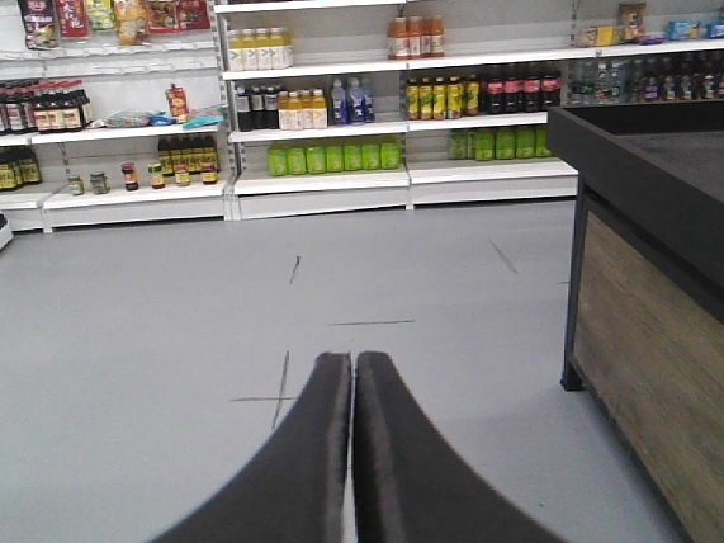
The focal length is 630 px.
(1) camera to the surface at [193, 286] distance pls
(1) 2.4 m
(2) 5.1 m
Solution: 1
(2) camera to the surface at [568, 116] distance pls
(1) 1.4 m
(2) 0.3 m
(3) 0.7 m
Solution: 1
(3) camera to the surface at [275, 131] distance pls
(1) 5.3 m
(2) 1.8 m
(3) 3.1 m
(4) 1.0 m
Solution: 3
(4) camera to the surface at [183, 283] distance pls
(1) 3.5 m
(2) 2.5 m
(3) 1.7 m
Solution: 2
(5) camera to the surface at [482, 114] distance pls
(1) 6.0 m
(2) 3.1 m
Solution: 2
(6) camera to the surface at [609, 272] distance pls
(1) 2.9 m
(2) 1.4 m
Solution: 2
